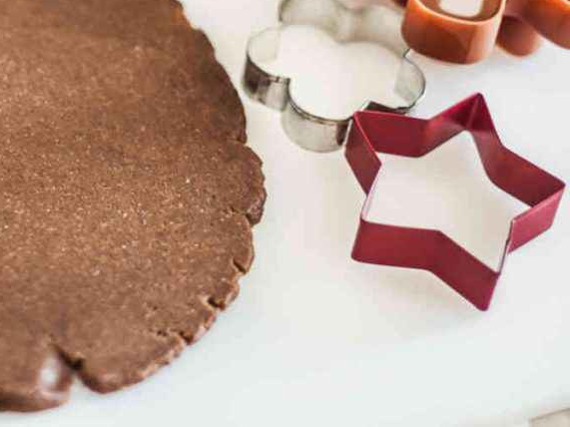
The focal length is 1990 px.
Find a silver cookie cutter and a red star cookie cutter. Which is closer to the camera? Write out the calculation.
Silver cookie cutter: pixel (339, 33), depth ≈ 78.1 cm
Red star cookie cutter: pixel (436, 241), depth ≈ 70.2 cm
Comparison: 70.2 < 78.1
Answer: red star cookie cutter
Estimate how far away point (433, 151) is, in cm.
75.4
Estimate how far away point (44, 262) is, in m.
0.69
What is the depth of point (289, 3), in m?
0.78
